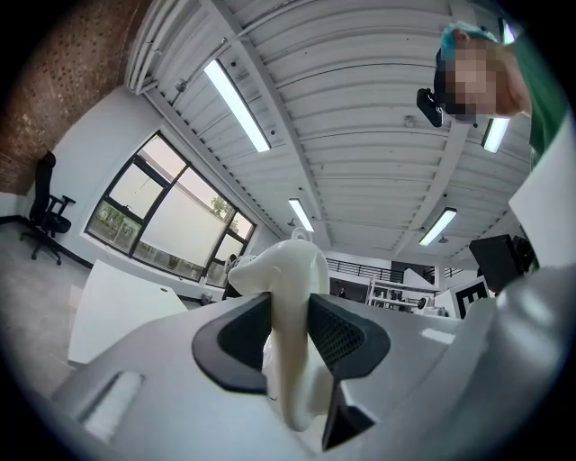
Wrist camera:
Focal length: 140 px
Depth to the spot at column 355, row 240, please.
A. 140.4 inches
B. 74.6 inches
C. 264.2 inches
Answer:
A. 140.4 inches
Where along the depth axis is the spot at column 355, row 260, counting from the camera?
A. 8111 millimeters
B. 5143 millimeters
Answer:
A. 8111 millimeters
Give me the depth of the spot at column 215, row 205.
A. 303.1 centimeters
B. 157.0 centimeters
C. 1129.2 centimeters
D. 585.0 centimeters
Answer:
A. 303.1 centimeters
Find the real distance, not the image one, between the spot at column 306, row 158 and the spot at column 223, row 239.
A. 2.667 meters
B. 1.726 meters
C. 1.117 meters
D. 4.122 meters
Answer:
A. 2.667 meters
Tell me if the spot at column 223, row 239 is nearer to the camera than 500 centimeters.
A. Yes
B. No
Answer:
A. Yes
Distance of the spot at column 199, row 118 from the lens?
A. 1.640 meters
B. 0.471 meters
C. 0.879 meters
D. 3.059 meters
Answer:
A. 1.640 meters
